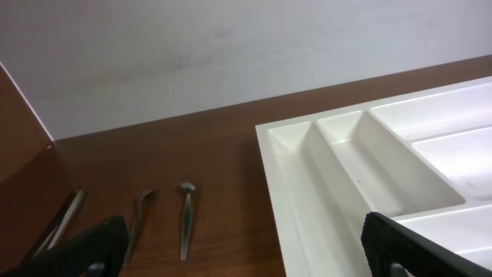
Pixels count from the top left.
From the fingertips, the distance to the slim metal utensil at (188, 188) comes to 31 centimeters.
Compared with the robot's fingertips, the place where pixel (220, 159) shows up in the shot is higher.
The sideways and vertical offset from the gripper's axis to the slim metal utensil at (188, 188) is 9 centimeters to the left and 17 centimeters down.
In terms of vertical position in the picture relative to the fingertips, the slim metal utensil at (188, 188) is further up.
